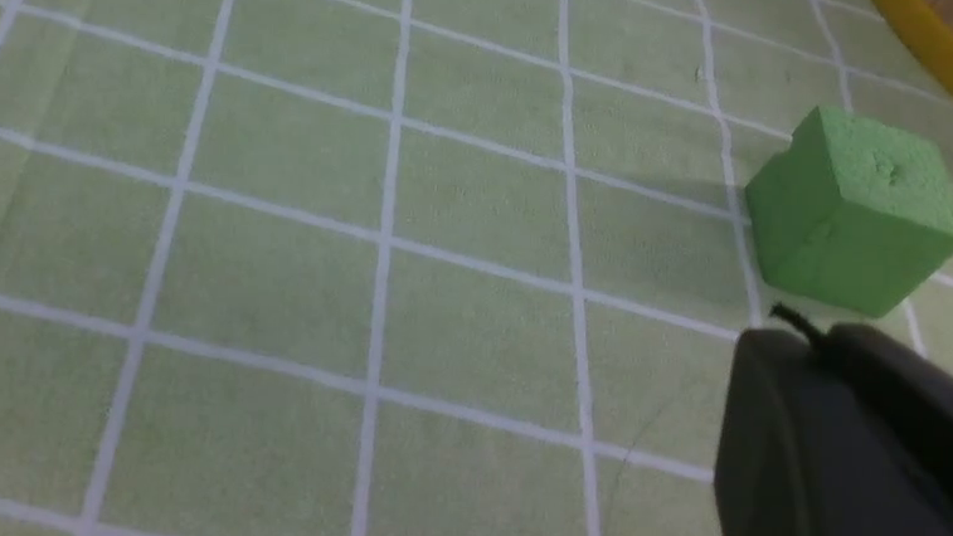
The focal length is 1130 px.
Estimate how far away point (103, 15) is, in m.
0.28
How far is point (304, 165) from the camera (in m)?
0.26
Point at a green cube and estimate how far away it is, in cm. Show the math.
Pixel: (859, 232)
Endpoints: (828, 304), (883, 124)
Apparent size = sqrt((883 - 828)^2 + (304 - 124)^2) = 188 px
Real size: about 4.7 cm
Distance = focal length * real size / apparent size = 1130 * 4.7 / 188 = 28.2 cm
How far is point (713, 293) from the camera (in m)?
0.28
